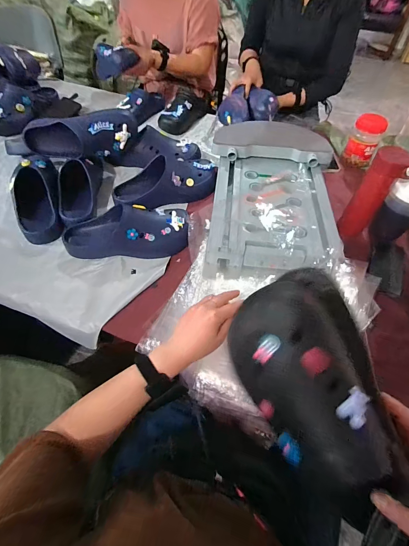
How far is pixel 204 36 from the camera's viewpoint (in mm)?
1193

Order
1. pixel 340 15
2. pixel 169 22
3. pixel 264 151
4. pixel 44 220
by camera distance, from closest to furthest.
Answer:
pixel 44 220 → pixel 264 151 → pixel 340 15 → pixel 169 22

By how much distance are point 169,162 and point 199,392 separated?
577 mm

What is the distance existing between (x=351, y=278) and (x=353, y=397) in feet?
1.55

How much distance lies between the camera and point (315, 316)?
253mm

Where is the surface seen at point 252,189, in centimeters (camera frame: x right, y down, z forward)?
(13.0, -22.4, 74.9)

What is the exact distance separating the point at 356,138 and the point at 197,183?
552mm

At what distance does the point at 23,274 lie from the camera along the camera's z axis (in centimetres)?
67.3

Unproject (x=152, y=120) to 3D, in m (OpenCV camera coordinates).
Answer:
(-0.201, -0.593, 1.083)

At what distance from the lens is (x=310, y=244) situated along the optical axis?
62.3cm

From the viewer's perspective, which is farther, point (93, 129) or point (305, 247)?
point (93, 129)

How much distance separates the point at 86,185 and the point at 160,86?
3.140 ft

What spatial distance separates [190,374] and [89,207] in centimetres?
51.4

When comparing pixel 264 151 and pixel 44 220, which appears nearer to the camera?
pixel 44 220

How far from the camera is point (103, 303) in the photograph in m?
0.60

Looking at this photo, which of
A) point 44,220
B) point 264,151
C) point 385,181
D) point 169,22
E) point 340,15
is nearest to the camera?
point 385,181

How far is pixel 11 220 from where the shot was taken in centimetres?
71.9

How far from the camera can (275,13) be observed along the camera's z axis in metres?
1.09

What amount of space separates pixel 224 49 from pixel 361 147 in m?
1.10

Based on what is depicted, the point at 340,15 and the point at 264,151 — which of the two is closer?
the point at 264,151

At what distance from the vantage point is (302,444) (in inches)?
9.63

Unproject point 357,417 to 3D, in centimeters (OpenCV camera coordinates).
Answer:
(11.8, 11.2, 21.6)

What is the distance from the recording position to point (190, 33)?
3.888 ft
